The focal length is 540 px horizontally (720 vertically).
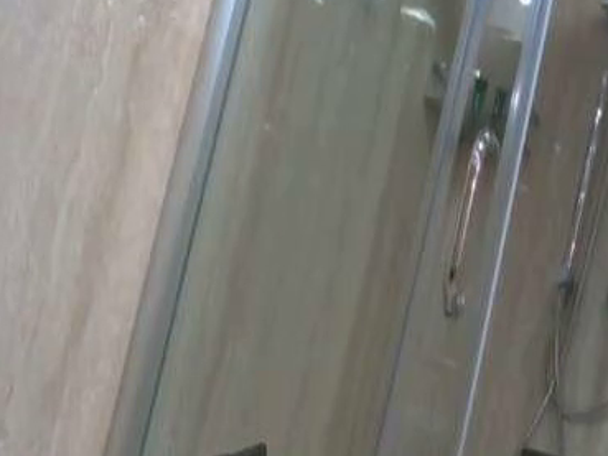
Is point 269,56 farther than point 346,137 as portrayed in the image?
Yes

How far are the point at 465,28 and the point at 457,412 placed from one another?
0.302 meters

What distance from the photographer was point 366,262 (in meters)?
0.590

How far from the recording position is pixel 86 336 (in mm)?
693

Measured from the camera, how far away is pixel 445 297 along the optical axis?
53.7 centimetres

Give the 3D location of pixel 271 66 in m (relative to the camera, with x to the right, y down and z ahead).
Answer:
(-0.042, -0.160, 0.743)

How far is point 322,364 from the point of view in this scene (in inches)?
23.44

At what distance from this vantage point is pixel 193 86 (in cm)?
76.5

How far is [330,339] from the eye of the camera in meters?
0.595

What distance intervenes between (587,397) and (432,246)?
2.659 ft

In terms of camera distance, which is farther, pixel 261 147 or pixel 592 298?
pixel 592 298

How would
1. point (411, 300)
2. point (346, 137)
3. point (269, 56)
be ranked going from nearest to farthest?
1. point (411, 300)
2. point (346, 137)
3. point (269, 56)

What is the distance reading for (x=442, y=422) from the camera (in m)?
0.525

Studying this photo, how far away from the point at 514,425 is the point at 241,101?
2.854 ft

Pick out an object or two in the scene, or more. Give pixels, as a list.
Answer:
- shower enclosure [526,213]

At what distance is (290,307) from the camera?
0.635m

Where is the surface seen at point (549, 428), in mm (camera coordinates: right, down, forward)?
(557, 341, 1150)

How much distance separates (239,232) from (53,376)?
0.252 meters
